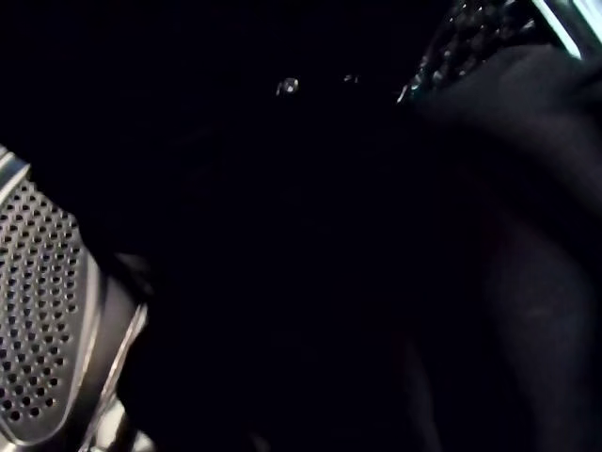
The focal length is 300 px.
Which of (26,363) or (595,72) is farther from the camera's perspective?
(26,363)

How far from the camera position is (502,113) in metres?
0.06

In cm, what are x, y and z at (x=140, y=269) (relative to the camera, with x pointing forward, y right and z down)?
(8.8, -4.3, 0.9)

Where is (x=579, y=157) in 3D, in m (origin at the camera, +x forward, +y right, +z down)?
(0.054, 0.054, -0.015)

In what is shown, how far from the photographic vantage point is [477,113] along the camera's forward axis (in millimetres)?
63

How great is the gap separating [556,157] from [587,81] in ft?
0.06

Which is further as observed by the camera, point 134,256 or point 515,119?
point 134,256

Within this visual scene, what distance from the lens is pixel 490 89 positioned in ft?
0.21

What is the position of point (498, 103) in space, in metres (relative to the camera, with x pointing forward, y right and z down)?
(0.061, 0.043, -0.028)

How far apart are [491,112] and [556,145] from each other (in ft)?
0.04

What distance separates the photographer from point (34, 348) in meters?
0.26

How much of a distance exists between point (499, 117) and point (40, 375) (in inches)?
13.39

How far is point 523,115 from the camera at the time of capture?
0.192 ft

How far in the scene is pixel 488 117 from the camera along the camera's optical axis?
0.06 metres

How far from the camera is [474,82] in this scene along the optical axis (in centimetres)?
6.6

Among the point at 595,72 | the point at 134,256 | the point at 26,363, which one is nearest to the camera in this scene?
the point at 595,72

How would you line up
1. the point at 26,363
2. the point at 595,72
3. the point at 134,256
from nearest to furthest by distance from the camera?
the point at 595,72
the point at 134,256
the point at 26,363

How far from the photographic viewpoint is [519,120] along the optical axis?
2.30 inches

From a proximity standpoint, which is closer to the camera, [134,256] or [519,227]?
[519,227]

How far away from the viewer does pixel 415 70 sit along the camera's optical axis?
0.273ft

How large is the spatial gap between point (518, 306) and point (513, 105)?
40mm
